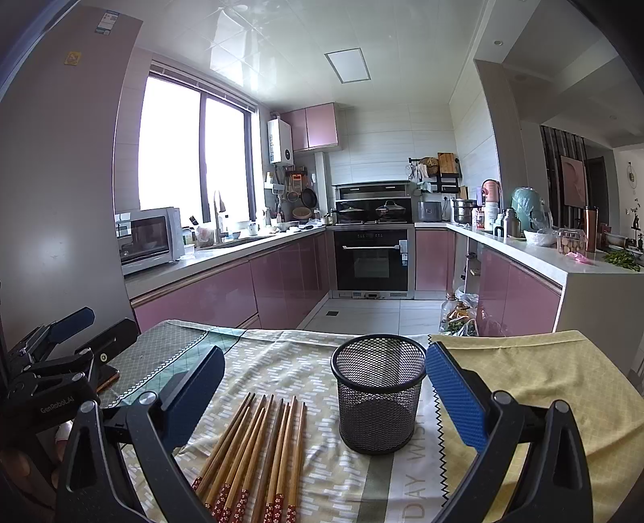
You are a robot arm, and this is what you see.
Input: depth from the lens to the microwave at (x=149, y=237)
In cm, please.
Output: 84.9
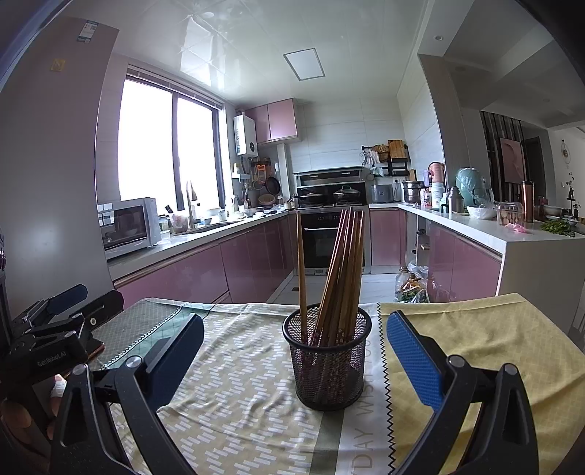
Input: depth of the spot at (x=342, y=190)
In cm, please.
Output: 251.3
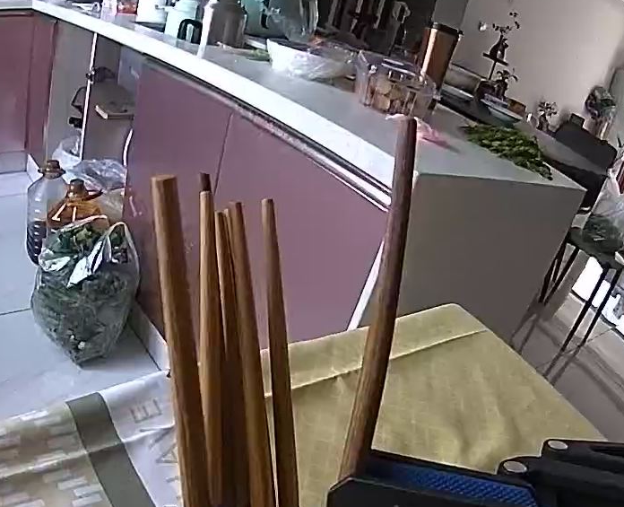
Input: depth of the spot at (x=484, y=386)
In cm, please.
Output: 47.1
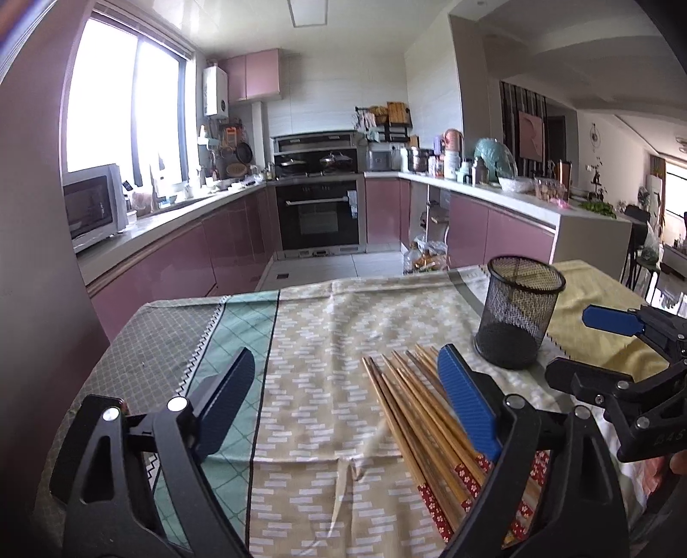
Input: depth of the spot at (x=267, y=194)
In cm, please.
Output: 230.6
